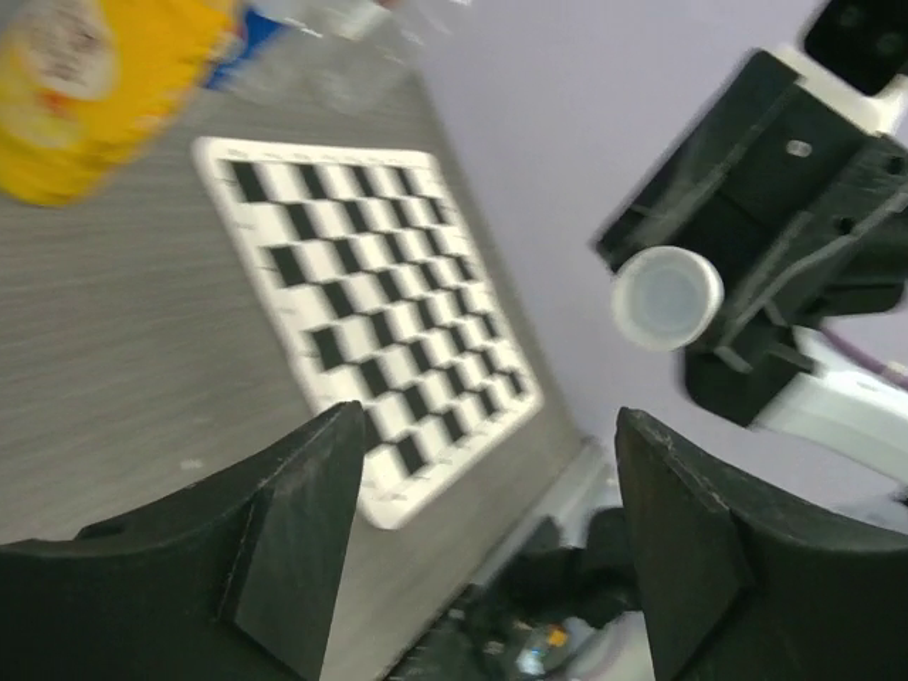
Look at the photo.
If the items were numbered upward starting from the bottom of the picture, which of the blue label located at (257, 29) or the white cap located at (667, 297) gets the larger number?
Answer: The blue label.
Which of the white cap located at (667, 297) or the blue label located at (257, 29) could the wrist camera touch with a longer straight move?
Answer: The blue label.
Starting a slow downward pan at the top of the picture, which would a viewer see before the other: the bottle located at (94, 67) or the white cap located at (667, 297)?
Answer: The bottle.
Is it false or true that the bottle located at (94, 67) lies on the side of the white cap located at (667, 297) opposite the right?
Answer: True.
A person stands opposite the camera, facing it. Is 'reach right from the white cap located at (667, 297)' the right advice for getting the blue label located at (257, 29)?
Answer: Yes.
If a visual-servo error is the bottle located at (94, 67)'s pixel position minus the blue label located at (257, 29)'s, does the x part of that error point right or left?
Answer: Left.
